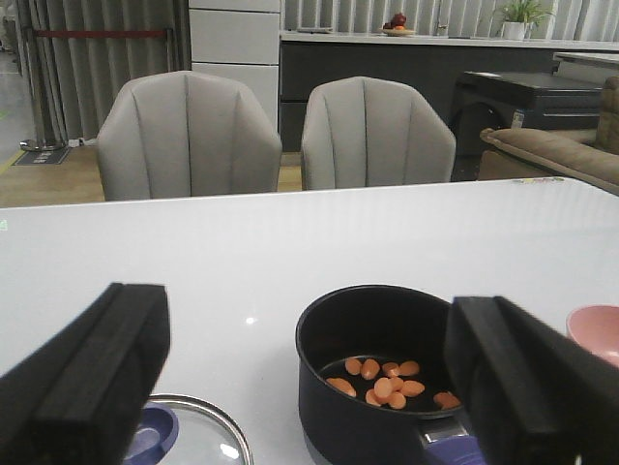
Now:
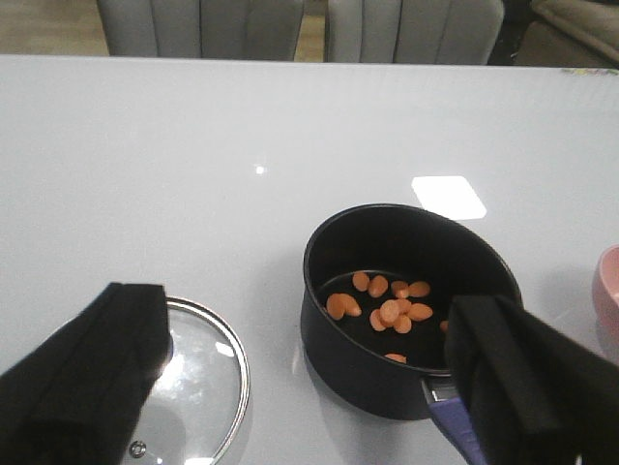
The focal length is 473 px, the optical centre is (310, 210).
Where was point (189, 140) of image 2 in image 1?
[183, 262]
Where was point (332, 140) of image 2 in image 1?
[315, 251]
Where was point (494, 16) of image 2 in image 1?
[448, 146]
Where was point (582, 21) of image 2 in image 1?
[527, 145]
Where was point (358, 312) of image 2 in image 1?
[353, 394]
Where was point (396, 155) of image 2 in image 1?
[374, 258]
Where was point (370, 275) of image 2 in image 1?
[362, 360]
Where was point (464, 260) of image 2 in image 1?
[444, 329]
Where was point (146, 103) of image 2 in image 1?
[143, 235]
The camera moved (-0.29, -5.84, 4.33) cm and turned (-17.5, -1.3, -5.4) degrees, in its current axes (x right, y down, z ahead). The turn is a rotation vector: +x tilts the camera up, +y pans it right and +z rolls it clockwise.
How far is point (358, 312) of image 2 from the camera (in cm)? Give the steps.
Same point in image 1: (353, 394)
Lens distortion: small
Corrected for the turn = (353, 394) rotated by (17.5, 1.3, 5.4) degrees = (351, 245)
Shift in y = 245 - 312 = -67 px
Pixels from centre = 245 - 210 = 35 px
Depth = (focal length * move down - pixels from centre * move ahead) / shift = (473 * (-5.84) - 35 * 4.33) / (-67) = (-2762.32 - 151.55) / (-67) = -2913.87 / (-67) = 43.5 cm
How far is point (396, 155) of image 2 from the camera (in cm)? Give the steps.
Same point in image 1: (374, 258)
Lens distortion: small
Corrected for the turn = (374, 258) rotated by (17.5, 1.3, 5.4) degrees = (388, 119)
Shift in y = 119 - 155 = -36 px
Pixels from centre = 119 - 210 = -91 px
Depth = (focal length * move down - pixels from centre * move ahead) / shift = (473 * (-5.84) - (-91) * 4.33) / (-36) = (-2762.32 - (-394.03)) / (-36) = -2368.29 / (-36) = 65.8 cm
